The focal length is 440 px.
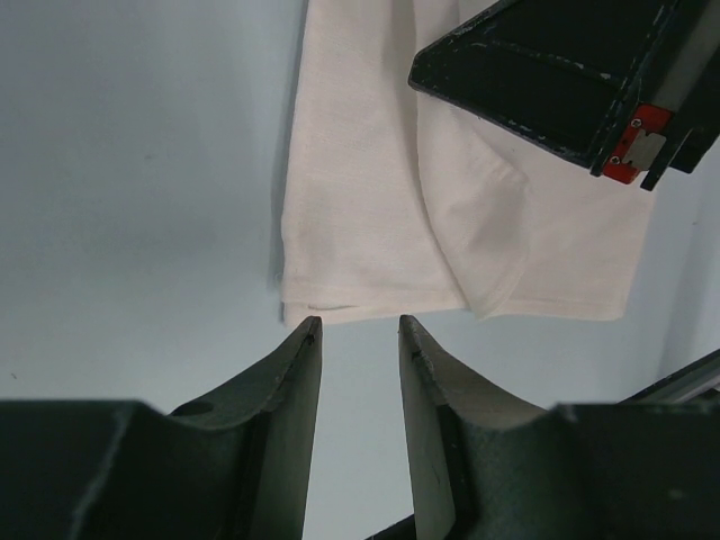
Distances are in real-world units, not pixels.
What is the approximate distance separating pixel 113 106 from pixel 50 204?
4.0cm

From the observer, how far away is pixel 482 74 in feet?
0.525

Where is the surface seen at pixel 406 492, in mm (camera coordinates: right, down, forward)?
(29, 149, 298)

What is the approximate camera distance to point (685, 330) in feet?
1.426

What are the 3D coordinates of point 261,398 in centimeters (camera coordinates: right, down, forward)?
(-1.9, 2.3, 8.1)

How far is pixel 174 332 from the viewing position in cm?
18.6

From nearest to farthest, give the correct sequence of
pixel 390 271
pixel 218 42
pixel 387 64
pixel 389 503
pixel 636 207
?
pixel 218 42, pixel 387 64, pixel 390 271, pixel 389 503, pixel 636 207

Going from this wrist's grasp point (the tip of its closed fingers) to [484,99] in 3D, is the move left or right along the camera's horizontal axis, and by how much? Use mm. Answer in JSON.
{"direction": "right", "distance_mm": 46}

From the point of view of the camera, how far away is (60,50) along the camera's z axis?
0.457 ft

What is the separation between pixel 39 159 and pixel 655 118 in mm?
189

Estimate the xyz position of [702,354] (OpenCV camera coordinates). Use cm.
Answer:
(37.1, 8.9, 47.6)

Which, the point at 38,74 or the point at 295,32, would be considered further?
the point at 295,32

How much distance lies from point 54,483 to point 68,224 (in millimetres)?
153

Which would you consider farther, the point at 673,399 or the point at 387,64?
the point at 673,399

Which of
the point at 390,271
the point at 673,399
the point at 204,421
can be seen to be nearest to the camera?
the point at 204,421

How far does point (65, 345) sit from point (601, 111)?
20.7 cm

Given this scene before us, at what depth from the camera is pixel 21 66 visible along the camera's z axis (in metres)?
0.136

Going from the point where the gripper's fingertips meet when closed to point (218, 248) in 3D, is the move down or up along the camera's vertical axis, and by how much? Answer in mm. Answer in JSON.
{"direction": "up", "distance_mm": 28}

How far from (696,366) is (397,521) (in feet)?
1.290

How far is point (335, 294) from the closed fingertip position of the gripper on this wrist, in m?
0.071

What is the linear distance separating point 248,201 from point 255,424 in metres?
0.134

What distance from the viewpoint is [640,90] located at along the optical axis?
0.387 feet

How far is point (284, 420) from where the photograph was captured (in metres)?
0.084

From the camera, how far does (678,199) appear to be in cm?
34.9

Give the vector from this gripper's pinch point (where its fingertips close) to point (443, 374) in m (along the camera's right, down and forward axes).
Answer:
(0.019, 0.004, -0.054)

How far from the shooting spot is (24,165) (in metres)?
0.144

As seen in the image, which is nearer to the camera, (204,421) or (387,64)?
(204,421)
